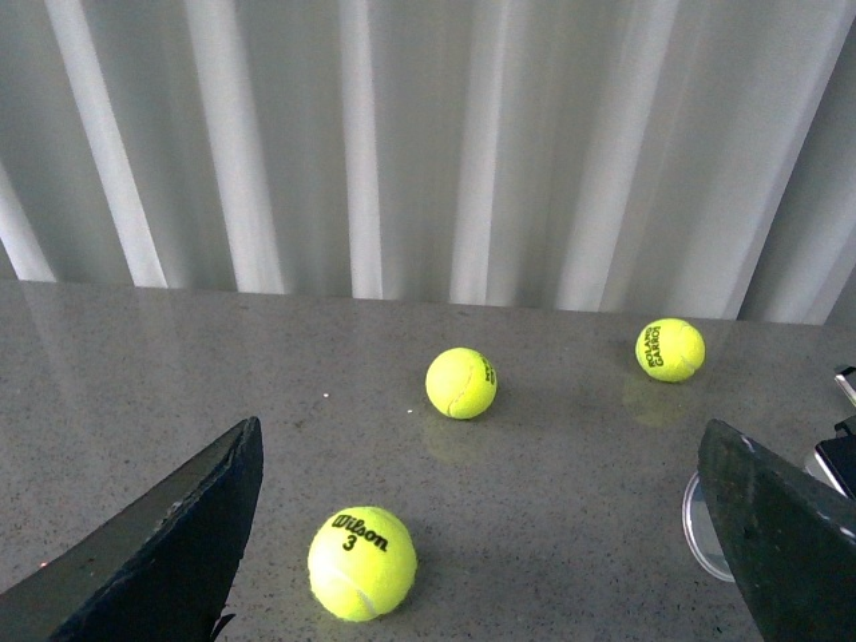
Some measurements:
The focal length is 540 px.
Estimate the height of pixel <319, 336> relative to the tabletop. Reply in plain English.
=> Its height is 0.000 meters.
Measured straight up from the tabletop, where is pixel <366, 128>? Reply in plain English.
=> It's 0.220 meters up.
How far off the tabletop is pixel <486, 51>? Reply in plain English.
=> It's 0.304 meters up.
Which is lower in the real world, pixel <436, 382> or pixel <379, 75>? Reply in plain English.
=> It's pixel <436, 382>.
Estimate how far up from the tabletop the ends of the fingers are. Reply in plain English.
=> The drop is 0.270 meters.
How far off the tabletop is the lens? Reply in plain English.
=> The camera is at 0.340 meters.
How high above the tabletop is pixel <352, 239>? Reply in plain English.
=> Its height is 0.082 meters.
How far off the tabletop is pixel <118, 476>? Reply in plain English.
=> It's 0.000 meters up.
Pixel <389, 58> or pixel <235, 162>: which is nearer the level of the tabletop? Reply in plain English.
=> Pixel <235, 162> is lower.
